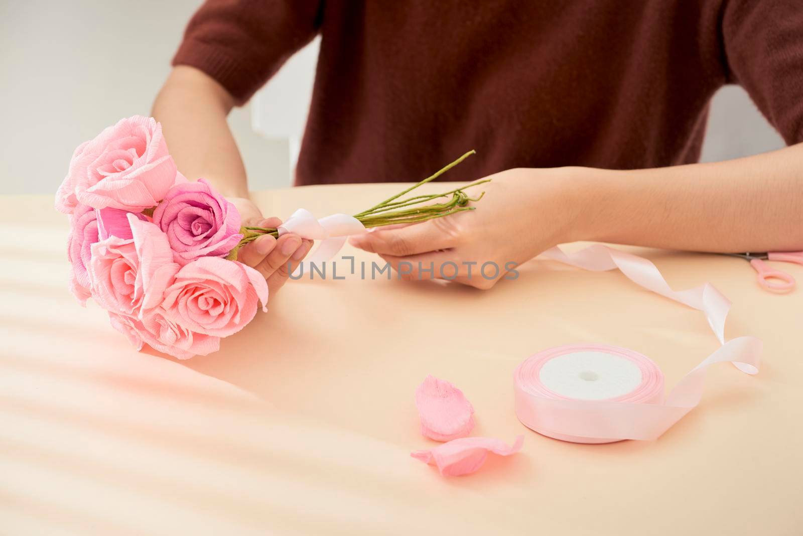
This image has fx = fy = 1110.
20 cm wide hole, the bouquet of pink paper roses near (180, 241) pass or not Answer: yes
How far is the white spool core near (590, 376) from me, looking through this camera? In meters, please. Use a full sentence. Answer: Along the camera's viewing axis, the white spool core near (590, 376) is 0.75 m out.
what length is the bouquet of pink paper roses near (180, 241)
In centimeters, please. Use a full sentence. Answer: Judging from the image, the bouquet of pink paper roses near (180, 241) is about 26 cm long.
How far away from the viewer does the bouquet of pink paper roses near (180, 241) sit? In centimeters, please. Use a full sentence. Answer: In camera coordinates, the bouquet of pink paper roses near (180, 241) has a depth of 73 cm.
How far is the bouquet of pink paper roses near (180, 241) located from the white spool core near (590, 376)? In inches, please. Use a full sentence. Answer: The white spool core near (590, 376) lies at a distance from the bouquet of pink paper roses near (180, 241) of about 11 in.
